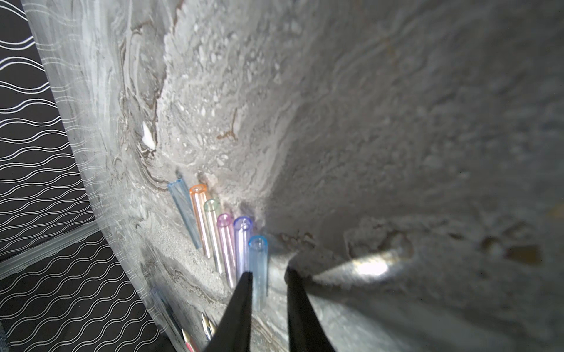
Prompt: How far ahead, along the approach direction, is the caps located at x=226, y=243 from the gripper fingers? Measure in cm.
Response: approximately 2.1 centimetres

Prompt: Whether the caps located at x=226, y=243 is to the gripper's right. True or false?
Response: false

